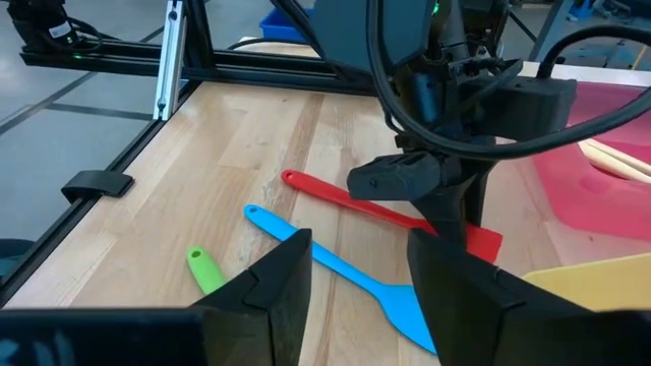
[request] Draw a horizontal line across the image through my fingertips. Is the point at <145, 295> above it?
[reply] No.
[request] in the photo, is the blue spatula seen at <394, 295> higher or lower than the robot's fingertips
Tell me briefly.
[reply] In the photo, the blue spatula seen at <394, 295> appears lower than the robot's fingertips.
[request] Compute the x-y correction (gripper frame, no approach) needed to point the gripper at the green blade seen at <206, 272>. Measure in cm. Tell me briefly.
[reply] You'd move 10.2 cm left and 9.5 cm down.
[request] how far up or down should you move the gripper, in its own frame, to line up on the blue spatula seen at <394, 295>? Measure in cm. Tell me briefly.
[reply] Move the gripper 10.8 cm down.
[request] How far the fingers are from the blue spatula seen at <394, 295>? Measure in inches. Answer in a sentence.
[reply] The blue spatula seen at <394, 295> is located 6.1 in from the end effector's fingertips.
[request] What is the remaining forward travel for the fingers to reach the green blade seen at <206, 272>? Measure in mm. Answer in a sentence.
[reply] The remaining forward travel before the fingers are even with the green blade seen at <206, 272> is 114 mm.
